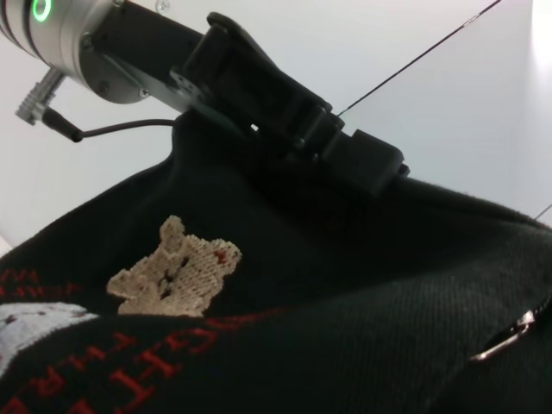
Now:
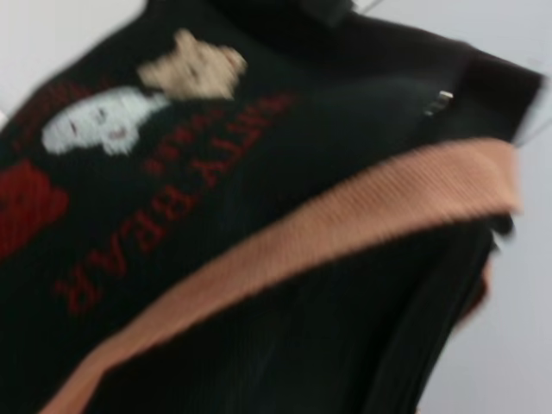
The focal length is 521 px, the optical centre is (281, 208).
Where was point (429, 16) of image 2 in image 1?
[407, 133]
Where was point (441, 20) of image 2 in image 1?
[419, 136]
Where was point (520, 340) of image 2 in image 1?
out of view
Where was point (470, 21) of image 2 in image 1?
[447, 138]
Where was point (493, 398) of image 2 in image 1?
out of view
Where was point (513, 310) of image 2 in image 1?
out of view
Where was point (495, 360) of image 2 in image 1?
out of view
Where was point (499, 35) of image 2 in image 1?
[476, 153]
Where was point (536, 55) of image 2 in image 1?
[512, 173]
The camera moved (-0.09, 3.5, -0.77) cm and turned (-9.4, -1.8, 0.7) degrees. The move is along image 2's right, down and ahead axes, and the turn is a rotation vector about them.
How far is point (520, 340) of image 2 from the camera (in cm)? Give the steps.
Match in image 1: out of view, so can't triangulate
Estimated depth ≈ 49.0 cm
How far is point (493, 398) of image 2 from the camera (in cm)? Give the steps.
Match in image 1: out of view, so can't triangulate
Estimated depth ≈ 46.9 cm
